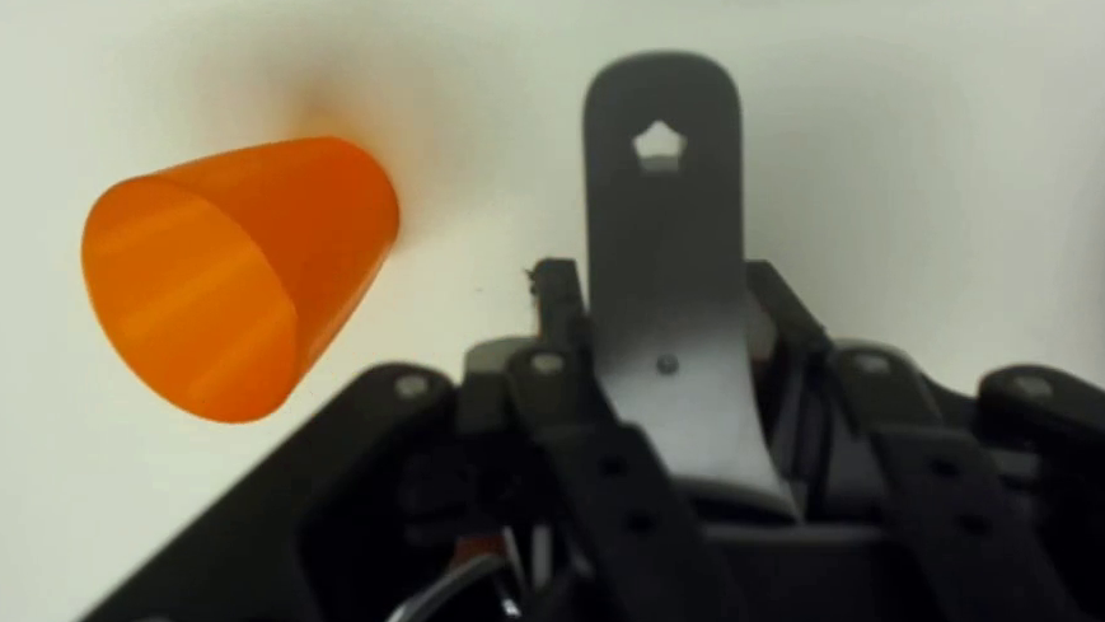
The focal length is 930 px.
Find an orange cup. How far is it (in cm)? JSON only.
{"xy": [251, 290], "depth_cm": 32.3}
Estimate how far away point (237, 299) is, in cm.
31.8
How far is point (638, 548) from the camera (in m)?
0.085
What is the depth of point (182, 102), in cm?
34.4
